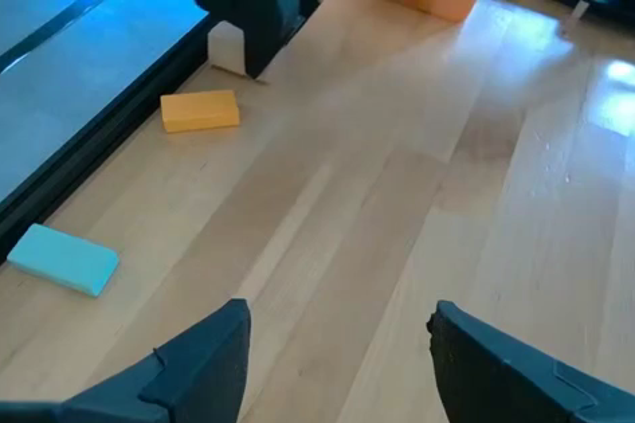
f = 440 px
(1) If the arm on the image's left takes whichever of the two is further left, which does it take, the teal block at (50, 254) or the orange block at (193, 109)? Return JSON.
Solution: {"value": "the teal block"}
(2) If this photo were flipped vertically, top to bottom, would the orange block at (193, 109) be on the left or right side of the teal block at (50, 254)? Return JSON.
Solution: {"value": "right"}
